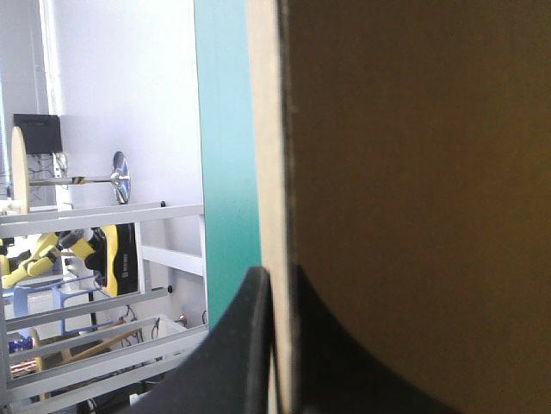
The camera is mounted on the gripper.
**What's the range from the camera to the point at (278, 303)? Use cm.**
9.9 centimetres

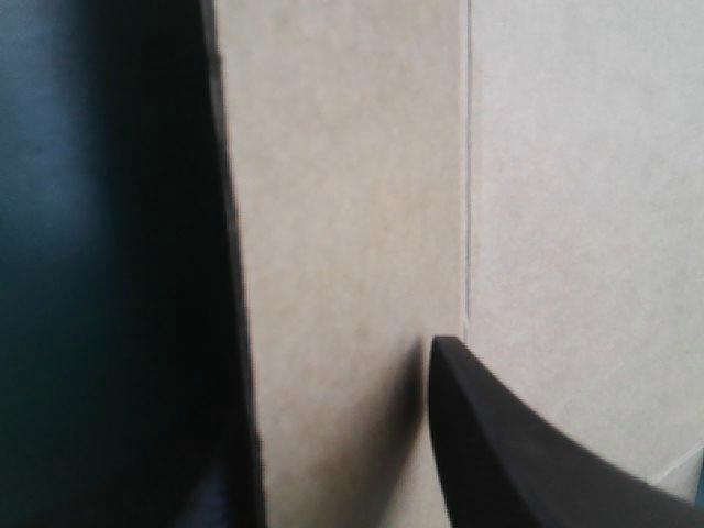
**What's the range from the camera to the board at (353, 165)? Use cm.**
9.1 centimetres

